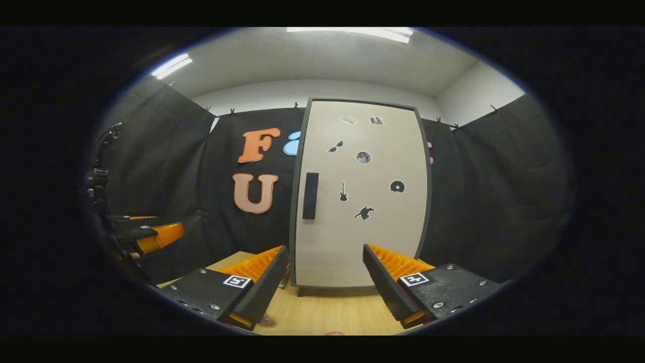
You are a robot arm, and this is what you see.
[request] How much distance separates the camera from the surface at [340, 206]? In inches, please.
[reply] Approximately 12.6 in.
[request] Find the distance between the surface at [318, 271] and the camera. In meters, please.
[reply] Its depth is about 0.315 m.
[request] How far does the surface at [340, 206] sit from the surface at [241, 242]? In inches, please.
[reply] approx 34.5 in
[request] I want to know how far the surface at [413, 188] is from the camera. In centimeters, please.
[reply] The camera is 30.8 cm from the surface at [413, 188].
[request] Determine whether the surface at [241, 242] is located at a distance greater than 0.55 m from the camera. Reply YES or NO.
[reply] YES
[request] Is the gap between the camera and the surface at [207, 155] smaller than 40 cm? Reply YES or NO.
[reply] NO
